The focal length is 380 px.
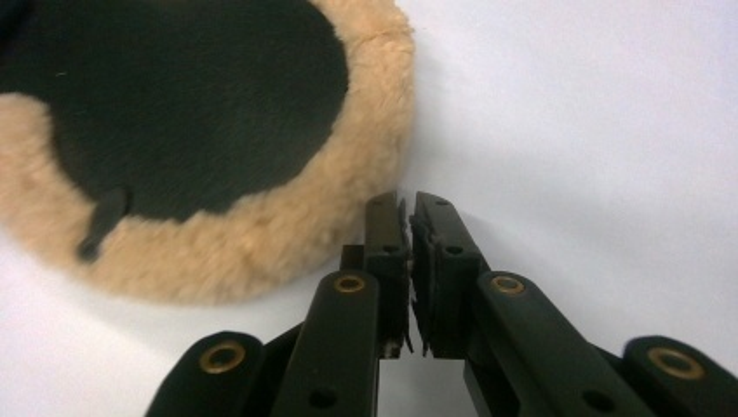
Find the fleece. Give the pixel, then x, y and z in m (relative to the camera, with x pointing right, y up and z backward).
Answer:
(261, 242), at (-0.026, -0.008, -0.092)

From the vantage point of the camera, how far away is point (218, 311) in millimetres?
115

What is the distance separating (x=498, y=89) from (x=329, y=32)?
0.07 m

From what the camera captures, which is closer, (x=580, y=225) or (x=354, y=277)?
(x=354, y=277)

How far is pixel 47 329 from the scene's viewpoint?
115 millimetres

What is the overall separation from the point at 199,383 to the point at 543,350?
47mm

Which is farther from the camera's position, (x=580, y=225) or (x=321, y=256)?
(x=580, y=225)

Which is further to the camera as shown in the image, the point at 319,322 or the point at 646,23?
the point at 646,23

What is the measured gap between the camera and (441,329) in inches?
2.96

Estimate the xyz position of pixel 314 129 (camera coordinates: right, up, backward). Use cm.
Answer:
(-1.5, 2.2, -10.5)

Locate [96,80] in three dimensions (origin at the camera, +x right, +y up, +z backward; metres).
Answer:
(-0.082, 0.038, -0.113)

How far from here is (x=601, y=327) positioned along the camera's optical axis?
11.1 cm

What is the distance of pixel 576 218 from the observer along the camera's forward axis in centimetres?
12.4

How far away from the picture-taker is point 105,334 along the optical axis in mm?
114

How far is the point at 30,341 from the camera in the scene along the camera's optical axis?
0.372 feet

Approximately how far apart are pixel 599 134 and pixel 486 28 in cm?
6.2

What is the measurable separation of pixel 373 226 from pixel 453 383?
0.05 metres

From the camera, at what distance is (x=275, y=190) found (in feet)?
0.32
